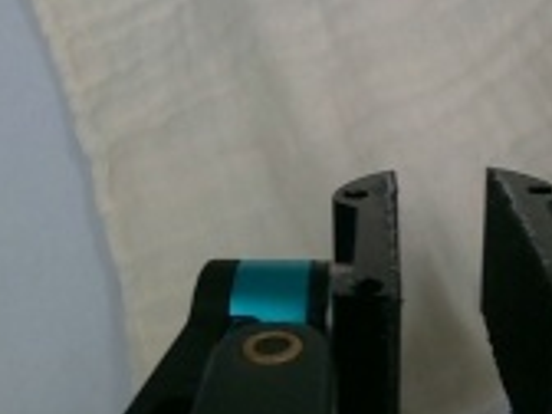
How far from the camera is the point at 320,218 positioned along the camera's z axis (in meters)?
0.133

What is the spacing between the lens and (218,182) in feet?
0.468

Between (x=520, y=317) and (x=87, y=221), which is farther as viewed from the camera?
(x=87, y=221)

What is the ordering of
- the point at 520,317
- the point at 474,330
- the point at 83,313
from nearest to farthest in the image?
1. the point at 520,317
2. the point at 474,330
3. the point at 83,313

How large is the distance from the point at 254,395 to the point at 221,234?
7.6 cm

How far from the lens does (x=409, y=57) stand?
144mm

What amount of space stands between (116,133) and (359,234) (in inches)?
3.34

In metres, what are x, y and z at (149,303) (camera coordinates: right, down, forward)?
(-0.023, 0.018, 0.135)

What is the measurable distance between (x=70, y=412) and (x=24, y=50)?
86 mm

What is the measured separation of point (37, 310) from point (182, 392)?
3.03 inches

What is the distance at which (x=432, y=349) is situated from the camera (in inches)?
4.62

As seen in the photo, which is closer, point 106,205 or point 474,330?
point 474,330

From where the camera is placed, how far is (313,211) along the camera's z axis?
134 millimetres

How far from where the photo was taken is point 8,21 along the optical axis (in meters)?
0.178

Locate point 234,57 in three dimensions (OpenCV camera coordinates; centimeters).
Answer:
(-0.8, -3.2, 15.5)

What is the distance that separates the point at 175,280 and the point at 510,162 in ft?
0.216

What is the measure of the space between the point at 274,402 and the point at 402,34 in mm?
103

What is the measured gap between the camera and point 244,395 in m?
0.063

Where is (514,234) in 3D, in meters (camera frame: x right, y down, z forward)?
(0.030, 0.003, 0.086)

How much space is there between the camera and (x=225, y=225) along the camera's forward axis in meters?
0.138

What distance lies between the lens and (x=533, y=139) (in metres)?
0.129

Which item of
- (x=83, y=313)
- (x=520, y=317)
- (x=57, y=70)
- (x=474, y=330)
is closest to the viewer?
(x=520, y=317)

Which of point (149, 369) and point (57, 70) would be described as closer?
point (149, 369)
